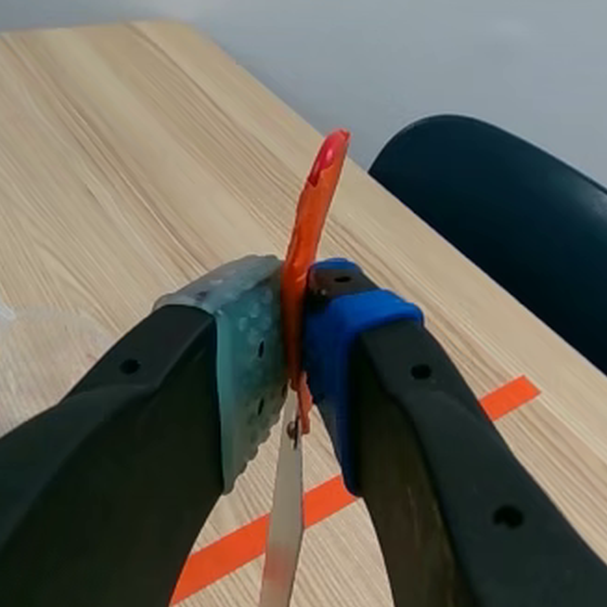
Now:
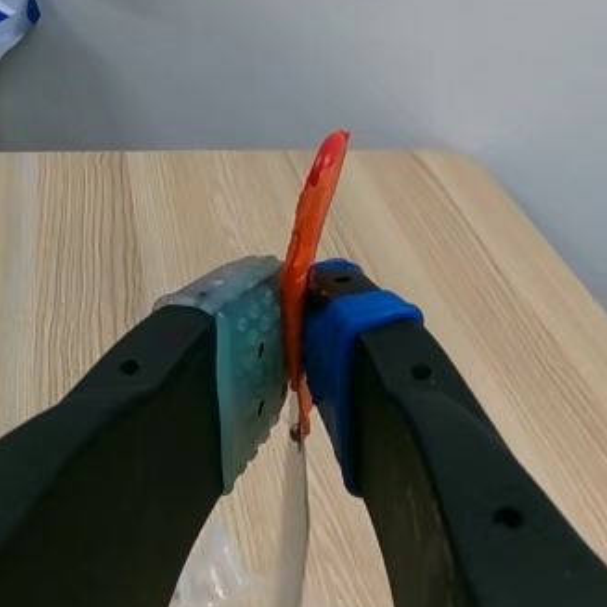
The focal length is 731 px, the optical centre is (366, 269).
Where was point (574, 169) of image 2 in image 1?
[280, 23]
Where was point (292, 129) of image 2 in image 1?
[4, 17]
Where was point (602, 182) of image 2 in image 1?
[306, 32]
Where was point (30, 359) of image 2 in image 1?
out of view
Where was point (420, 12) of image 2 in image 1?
out of view
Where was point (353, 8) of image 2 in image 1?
out of view
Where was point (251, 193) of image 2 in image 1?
out of view
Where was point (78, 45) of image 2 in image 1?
out of view
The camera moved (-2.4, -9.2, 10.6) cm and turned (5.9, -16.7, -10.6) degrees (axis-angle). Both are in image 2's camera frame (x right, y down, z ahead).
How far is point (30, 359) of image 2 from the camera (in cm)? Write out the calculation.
Same point in image 1: out of view, so can't triangulate
Depth by eye ~ 50.1 cm
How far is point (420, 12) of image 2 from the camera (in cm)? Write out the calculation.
Same point in image 1: out of view, so can't triangulate
Depth by eye ~ 77.0 cm
